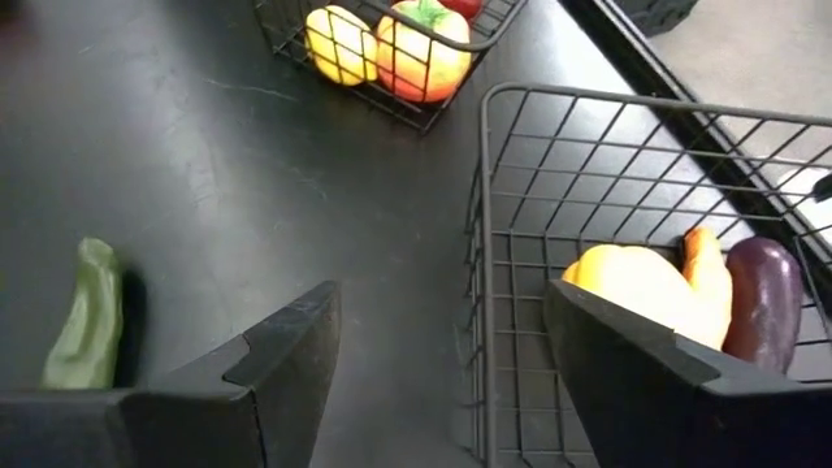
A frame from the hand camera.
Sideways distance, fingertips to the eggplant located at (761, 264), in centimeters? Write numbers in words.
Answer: Twenty-four centimetres right.
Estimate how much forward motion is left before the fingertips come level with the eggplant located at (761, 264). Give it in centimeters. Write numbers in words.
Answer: Eighteen centimetres.
